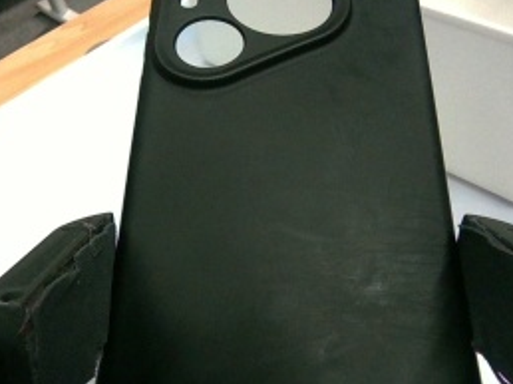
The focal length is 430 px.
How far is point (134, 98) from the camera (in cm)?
32.4
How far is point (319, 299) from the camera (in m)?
0.083
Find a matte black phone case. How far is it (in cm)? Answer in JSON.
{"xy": [289, 357], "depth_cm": 7.9}
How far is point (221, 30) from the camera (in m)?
0.107
